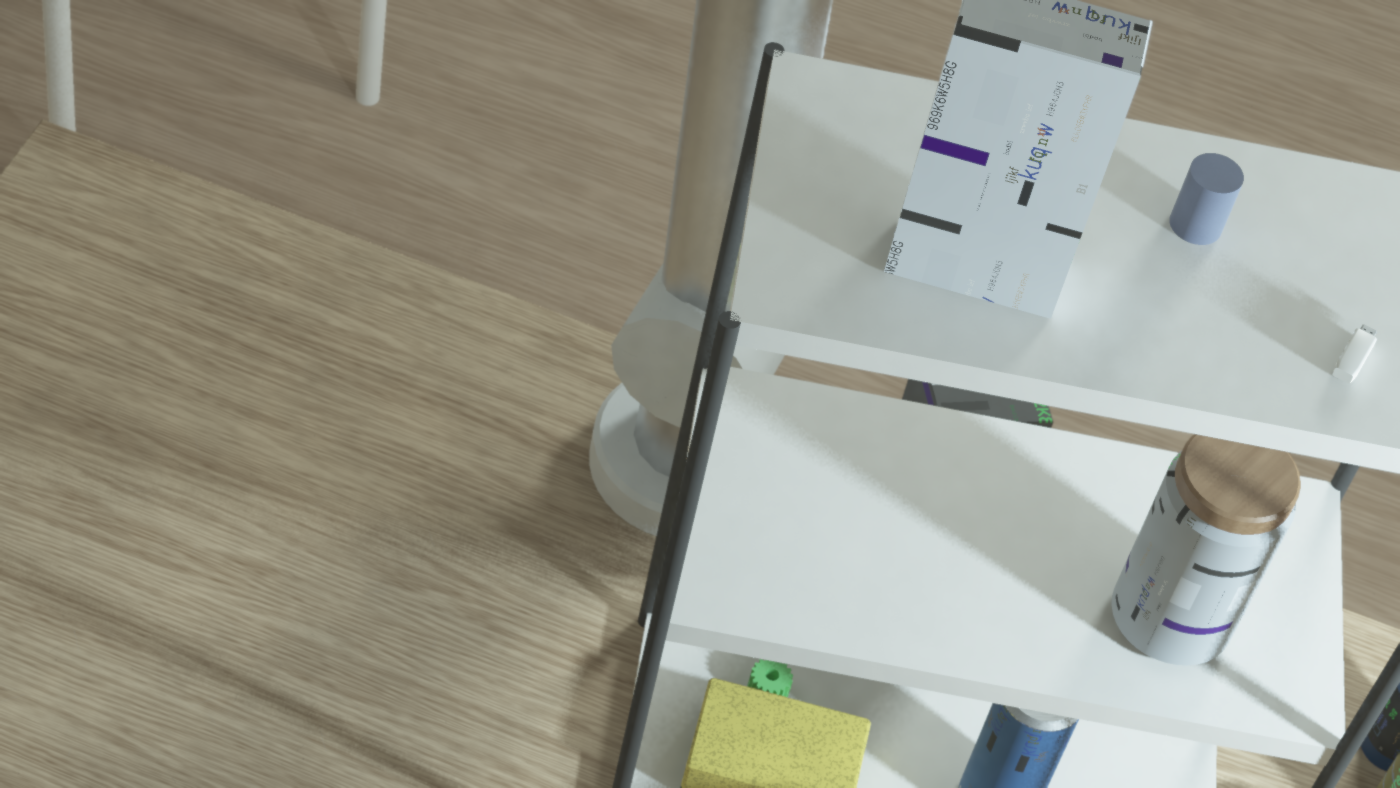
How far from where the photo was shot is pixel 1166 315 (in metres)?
1.40

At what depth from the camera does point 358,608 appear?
187.5 cm

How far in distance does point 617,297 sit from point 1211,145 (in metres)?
1.76

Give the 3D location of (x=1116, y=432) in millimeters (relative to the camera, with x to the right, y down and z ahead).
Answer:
(472, 44, 3180)

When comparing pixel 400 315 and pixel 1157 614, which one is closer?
pixel 1157 614

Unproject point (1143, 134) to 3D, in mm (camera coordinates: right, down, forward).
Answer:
(234, -137, 1480)

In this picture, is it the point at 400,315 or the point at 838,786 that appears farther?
the point at 400,315

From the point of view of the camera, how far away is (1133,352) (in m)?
1.38

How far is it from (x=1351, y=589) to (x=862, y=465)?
157.4 centimetres

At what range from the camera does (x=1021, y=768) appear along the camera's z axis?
174.9cm

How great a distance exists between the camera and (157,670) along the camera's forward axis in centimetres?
182.3

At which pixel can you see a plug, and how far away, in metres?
[1355,354], 1.393 metres

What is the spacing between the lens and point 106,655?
182.4cm

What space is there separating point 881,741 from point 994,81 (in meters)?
0.68

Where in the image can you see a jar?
(1205, 548)

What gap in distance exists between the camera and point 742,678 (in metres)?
1.86

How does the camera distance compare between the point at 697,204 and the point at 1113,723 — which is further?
the point at 697,204

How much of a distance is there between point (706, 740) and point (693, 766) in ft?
0.07

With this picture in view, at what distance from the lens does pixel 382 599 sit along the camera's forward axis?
1882 millimetres
